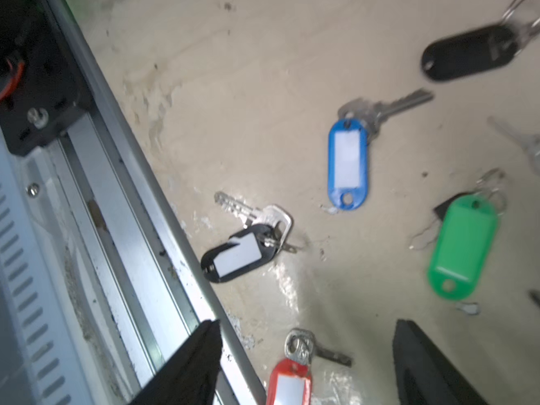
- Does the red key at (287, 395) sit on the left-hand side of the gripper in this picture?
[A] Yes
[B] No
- A
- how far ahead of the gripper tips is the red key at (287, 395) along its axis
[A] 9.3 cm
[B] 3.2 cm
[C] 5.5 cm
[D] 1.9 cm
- D
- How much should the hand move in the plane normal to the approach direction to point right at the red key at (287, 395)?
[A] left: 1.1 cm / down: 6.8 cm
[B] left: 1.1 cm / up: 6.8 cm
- A
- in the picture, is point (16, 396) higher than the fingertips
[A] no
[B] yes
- A
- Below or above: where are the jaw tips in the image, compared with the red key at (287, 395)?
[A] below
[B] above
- B
